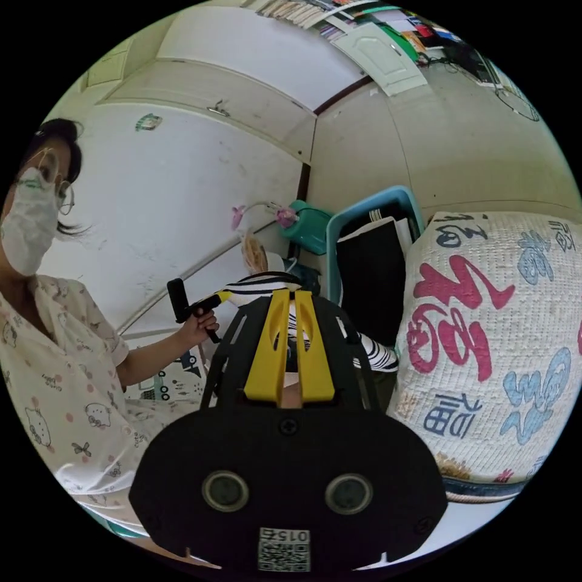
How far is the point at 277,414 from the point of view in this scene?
0.05m

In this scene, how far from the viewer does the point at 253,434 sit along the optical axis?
0.140 ft

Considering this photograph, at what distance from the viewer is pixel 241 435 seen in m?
0.04

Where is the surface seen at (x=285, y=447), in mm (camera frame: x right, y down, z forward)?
(-2, 45, 40)

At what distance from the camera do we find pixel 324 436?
0.04m

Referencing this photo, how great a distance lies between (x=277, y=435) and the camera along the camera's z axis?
0.141 feet

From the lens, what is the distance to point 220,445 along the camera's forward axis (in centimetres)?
3.9

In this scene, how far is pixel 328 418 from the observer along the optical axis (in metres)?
0.05

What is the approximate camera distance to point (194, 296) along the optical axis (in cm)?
125.0

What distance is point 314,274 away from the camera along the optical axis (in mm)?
1273

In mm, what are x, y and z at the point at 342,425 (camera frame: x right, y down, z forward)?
(16, 41, 45)
